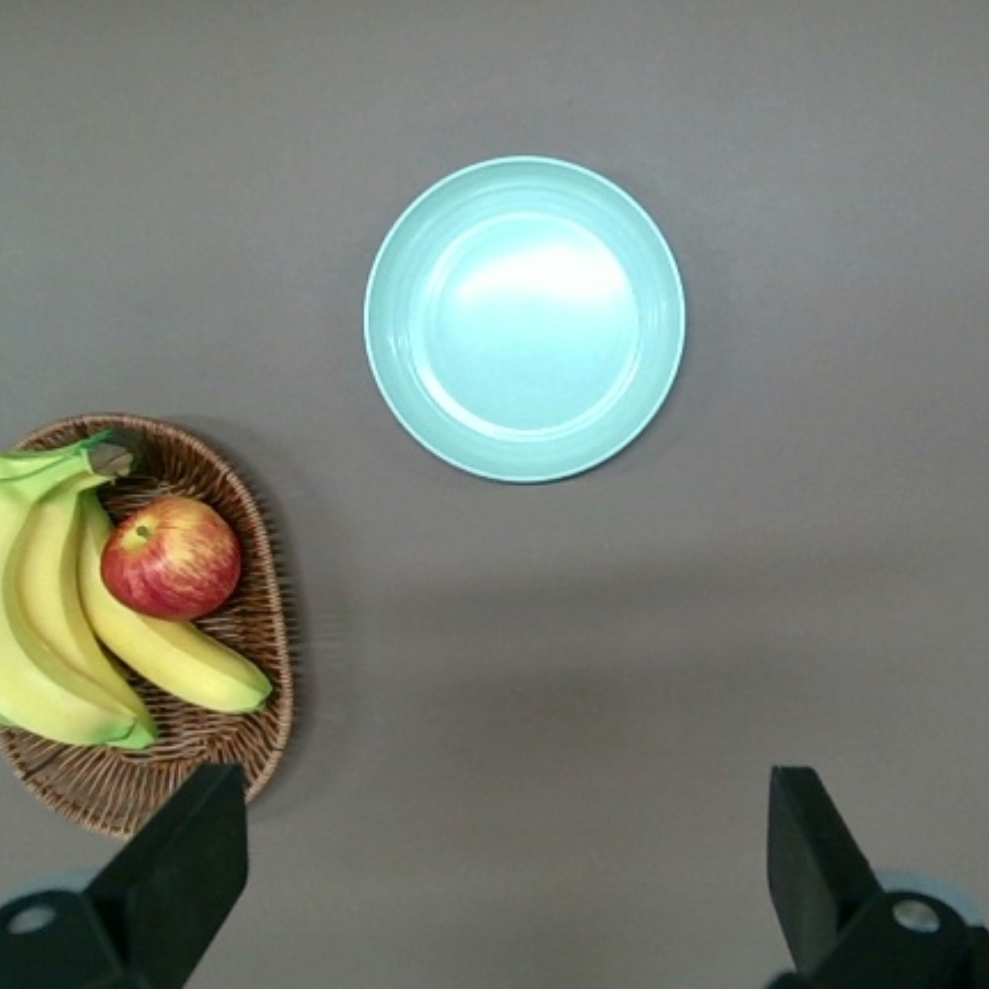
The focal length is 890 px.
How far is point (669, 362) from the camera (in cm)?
54.7
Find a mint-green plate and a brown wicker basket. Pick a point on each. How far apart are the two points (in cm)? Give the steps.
Mint-green plate: at (525, 303), depth ≈ 55.9 cm
Brown wicker basket: at (108, 788), depth ≈ 58.5 cm
Offset across the image ≈ 42.2 cm
Depth offset = 58.5 - 55.9 = 2.6 cm
Total distance = √(offset across the image² + depth offset²) = √(42.2² + 2.6²) = 42.3 cm
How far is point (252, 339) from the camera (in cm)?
57.6
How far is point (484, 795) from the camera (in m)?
0.595
